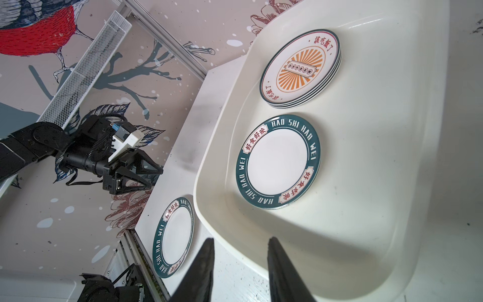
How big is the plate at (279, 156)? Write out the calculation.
Physical size ≈ 17.7 cm
Edge pixels: (247, 201), (309, 123)
Size in the image = sqrt((309 - 247)^2 + (201 - 123)^2) = 100 px
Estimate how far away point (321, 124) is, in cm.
31.6
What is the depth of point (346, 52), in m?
0.340
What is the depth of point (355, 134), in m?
0.271
